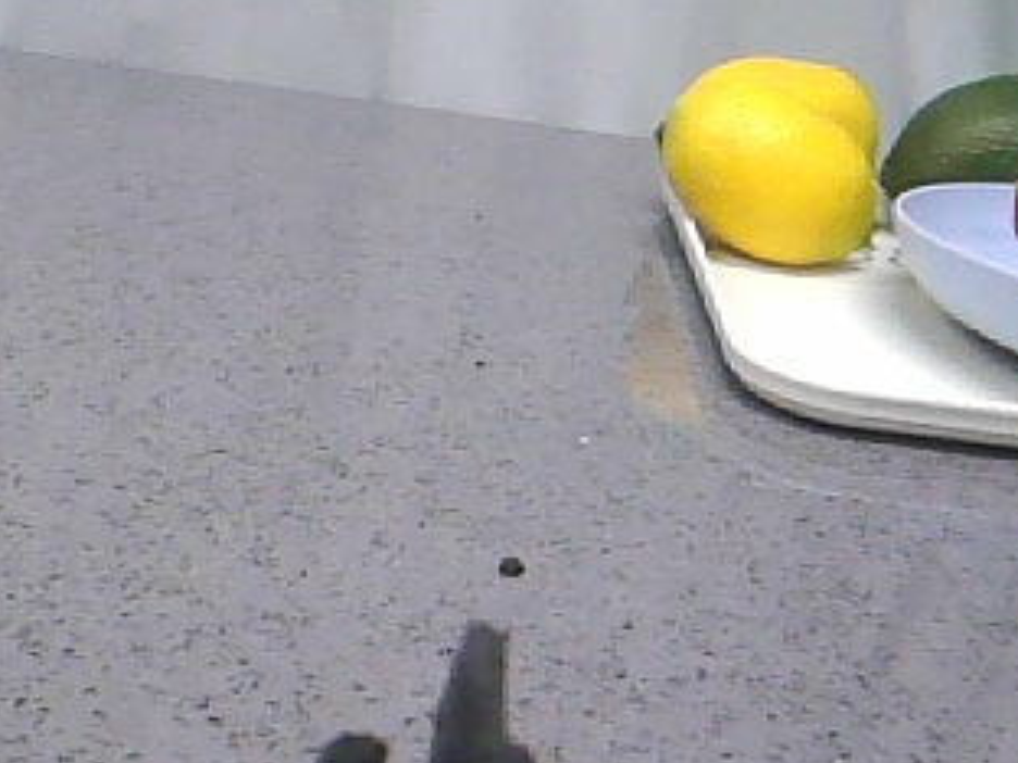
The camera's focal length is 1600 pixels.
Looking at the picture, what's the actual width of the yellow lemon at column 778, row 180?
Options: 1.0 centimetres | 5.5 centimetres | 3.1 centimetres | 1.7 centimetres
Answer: 5.5 centimetres
